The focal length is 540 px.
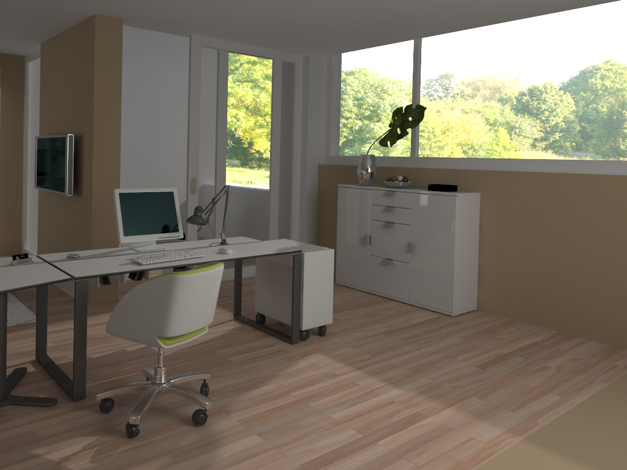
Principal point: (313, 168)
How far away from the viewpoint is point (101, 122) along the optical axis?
4.93m

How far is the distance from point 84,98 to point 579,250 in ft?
14.9

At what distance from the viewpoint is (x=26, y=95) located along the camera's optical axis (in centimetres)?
705

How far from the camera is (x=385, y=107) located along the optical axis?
601 centimetres

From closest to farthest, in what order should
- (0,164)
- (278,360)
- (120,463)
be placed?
(120,463) → (278,360) → (0,164)

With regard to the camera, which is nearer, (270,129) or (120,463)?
(120,463)

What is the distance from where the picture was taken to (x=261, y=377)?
3.35 metres

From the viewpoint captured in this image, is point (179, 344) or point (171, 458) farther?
point (179, 344)

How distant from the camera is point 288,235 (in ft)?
21.7

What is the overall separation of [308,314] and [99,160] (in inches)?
95.4

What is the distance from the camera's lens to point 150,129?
8.25 metres

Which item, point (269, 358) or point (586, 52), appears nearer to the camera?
point (269, 358)

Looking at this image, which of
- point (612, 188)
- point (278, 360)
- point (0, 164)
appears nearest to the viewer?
point (278, 360)

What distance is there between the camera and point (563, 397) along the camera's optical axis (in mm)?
3175

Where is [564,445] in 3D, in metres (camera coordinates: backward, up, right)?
(-2.64, -1.36, 1.23)

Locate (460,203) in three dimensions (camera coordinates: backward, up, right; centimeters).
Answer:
(-477, -31, 130)

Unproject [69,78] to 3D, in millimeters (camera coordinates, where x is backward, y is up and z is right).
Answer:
(-5422, 904, -2455)

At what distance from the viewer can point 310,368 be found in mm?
3515

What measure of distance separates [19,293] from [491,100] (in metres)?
4.86

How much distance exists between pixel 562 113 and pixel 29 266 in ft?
13.5

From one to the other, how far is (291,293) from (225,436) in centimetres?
150

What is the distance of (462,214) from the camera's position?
4.79 meters

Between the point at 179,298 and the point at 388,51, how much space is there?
416 cm
